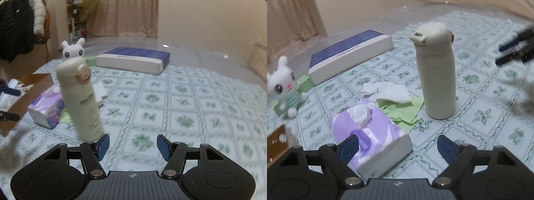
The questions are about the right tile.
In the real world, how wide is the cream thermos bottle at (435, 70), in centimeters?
6.4 cm
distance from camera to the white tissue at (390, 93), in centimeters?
35.2 cm
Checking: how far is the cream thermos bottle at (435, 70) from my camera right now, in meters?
0.237 m
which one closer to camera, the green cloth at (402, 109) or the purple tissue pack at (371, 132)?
the purple tissue pack
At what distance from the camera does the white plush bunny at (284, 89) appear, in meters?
0.373 m
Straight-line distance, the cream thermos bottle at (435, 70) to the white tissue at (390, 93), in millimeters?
142 mm
